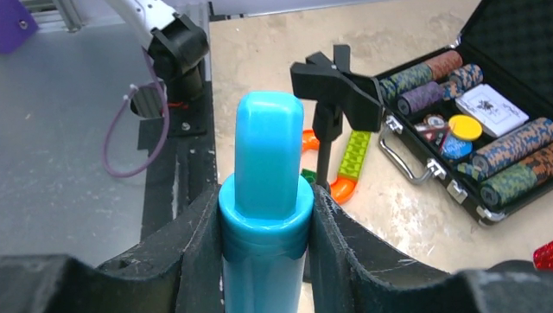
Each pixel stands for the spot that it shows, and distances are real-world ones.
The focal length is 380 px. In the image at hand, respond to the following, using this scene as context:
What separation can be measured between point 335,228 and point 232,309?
0.07 m

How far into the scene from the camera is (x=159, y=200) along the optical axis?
55.6 cm

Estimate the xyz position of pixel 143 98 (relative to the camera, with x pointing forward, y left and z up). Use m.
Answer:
(0.680, 0.245, 0.107)

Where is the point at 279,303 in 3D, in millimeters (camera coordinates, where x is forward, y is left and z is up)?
(139, -1, -54)

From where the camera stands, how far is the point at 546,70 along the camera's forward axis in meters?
0.59

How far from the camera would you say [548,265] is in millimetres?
315

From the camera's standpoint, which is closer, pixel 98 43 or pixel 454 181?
pixel 454 181

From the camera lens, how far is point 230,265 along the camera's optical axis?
128 mm

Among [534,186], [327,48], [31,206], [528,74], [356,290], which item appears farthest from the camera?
[327,48]

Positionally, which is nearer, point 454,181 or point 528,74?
point 454,181

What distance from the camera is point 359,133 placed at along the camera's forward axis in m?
0.60

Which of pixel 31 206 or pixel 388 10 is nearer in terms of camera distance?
pixel 31 206

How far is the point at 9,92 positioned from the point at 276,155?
80.4 cm

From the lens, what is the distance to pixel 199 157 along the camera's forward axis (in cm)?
60.5

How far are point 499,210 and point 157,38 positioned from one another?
0.53m

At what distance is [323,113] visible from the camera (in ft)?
0.99

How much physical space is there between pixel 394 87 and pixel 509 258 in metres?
0.30

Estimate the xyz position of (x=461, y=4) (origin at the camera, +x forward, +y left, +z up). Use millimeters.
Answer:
(826, -412, 337)

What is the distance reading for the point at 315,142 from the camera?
60.3 centimetres

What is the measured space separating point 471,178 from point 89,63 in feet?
2.37

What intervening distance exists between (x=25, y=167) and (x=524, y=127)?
78.7 centimetres

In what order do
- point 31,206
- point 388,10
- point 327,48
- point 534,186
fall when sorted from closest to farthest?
point 534,186
point 31,206
point 327,48
point 388,10

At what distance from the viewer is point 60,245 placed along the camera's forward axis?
52.0cm
